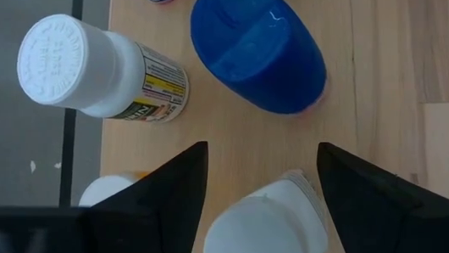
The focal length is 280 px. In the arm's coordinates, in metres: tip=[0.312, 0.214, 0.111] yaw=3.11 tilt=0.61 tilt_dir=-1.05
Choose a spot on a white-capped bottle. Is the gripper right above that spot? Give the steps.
White-capped bottle: at (263, 227)
Going straight down, the gripper lands at: (299, 155)
Offset right in the image ≈ -0.001 m
Offset up in the image ≈ -0.025 m
Image right, in the arm's axes = (cos(yaw), sin(yaw)) = (cos(3.11), sin(3.11)) = (-1.000, 0.032)
Image up, in the arm's axes = (-sin(yaw), cos(yaw)) = (-0.032, -1.000)
Move = offset right * image right + offset up * image up = -0.001 * (-1.000, 0.032) + (-0.025) * (-0.032, -1.000) = (0.002, 0.025) m
Target = tip + move = (0.312, 0.214) + (0.002, 0.025) = (0.314, 0.239) m
Length of the move = sqrt(0.002^2 + 0.025^2) = 0.025 m
Lined up (within 0.02 m)? 0.025 >= 0.02, so no
